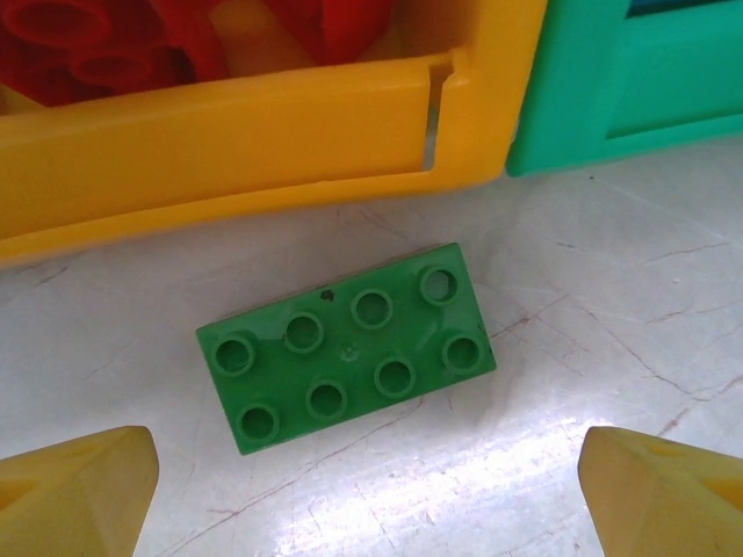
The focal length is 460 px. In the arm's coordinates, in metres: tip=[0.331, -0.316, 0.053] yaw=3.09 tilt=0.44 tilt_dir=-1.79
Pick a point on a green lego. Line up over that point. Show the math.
Green lego: at (308, 362)
Going straight down, the gripper lands at: (364, 432)
Offset right in the picture: about -0.013 m
Offset up in the picture: about 0.016 m
Picture right, in the arm's axes = (cos(yaw), sin(yaw)) = (cos(3.09), sin(3.09)) = (-0.999, 0.052)
Picture up, in the arm's axes = (-sin(yaw), cos(yaw)) = (-0.052, -0.999)
Move = offset right * picture right + offset up * picture up = -0.013 * (-0.999, 0.052) + 0.016 * (-0.052, -0.999) = (0.012, -0.017) m
New position = tip + move = (0.331, -0.316) + (0.012, -0.017) = (0.343, -0.333) m
Distance to move = sqrt(0.012^2 + (-0.017)^2) = 0.021 m
Lined up already (within 0.02 m)? 0.021 >= 0.02, so no
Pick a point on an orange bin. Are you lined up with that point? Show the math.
Orange bin: at (287, 134)
Going straight down, the gripper lands at: (364, 432)
Offset right in the picture: about -0.015 m
Offset up in the picture: about 0.061 m
Picture right, in the arm's axes = (cos(yaw), sin(yaw)) = (cos(3.09), sin(3.09)) = (-0.999, 0.052)
Picture up, in the arm's axes = (-sin(yaw), cos(yaw)) = (-0.052, -0.999)
Move = offset right * picture right + offset up * picture up = -0.015 * (-0.999, 0.052) + 0.061 * (-0.052, -0.999) = (0.012, -0.062) m
New position = tip + move = (0.331, -0.316) + (0.012, -0.062) = (0.343, -0.378) m
Distance to move = sqrt(0.012^2 + (-0.062)^2) = 0.063 m
Lined up (within 0.02 m)? 0.063 >= 0.02, so no
